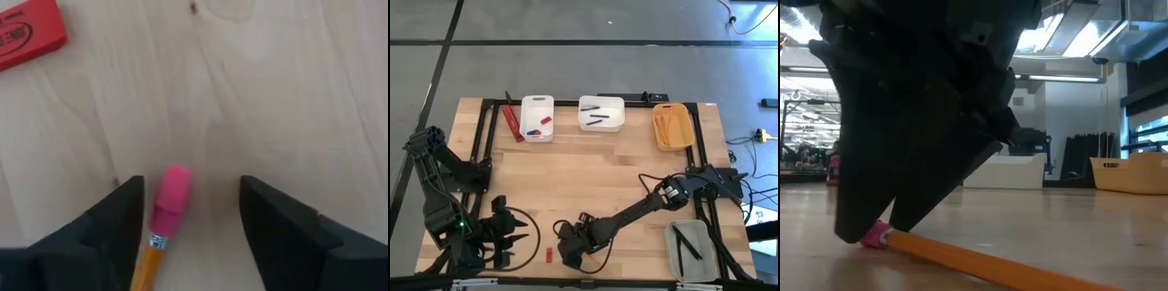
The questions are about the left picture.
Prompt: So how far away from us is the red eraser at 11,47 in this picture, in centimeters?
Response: About 10.5cm.

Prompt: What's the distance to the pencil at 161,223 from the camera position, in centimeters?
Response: About 10.5cm.

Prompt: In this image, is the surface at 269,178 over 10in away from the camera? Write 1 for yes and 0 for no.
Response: 0

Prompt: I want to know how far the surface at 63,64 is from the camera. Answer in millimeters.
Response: About 109mm.

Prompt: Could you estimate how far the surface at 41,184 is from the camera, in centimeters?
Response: About 11.0cm.

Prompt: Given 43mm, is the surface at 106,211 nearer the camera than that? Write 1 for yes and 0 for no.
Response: 0

